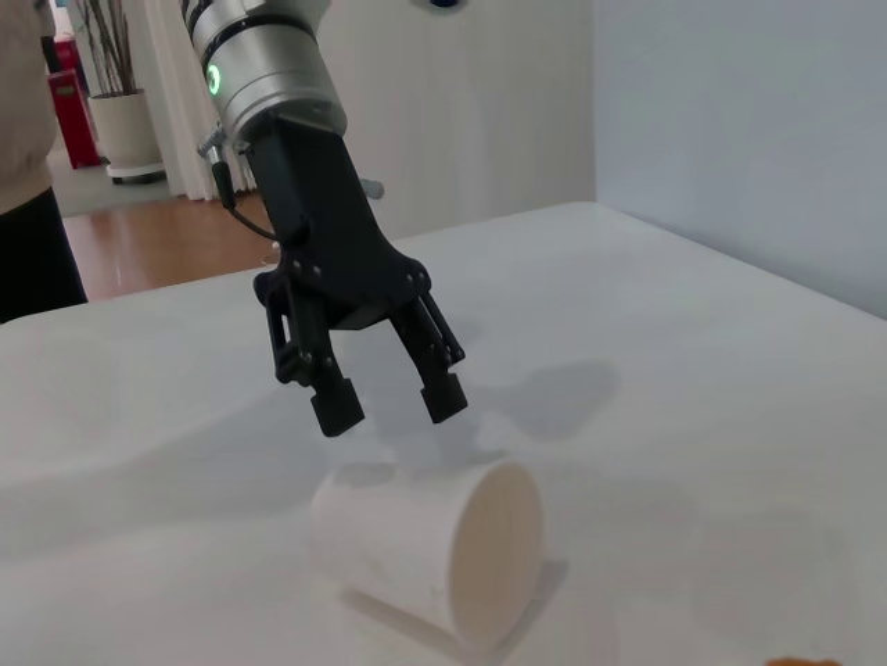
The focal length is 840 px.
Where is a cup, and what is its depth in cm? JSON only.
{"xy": [431, 548], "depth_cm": 31.4}
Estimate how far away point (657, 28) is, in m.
0.71
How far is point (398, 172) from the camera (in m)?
1.93
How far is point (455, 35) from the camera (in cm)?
144.8
